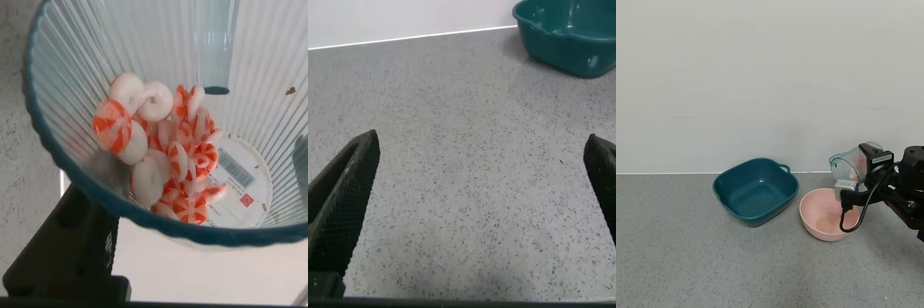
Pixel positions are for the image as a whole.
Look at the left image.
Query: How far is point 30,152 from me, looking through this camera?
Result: Point 30,152 is at a depth of 31.1cm.
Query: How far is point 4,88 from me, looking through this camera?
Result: Point 4,88 is at a depth of 24.7cm.
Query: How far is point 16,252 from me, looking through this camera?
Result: Point 16,252 is at a depth of 34.5cm.
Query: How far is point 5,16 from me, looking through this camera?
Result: Point 5,16 is at a depth of 22.6cm.
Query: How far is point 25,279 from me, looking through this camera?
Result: Point 25,279 is at a depth of 6.7cm.
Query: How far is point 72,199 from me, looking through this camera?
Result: Point 72,199 is at a depth of 8.9cm.
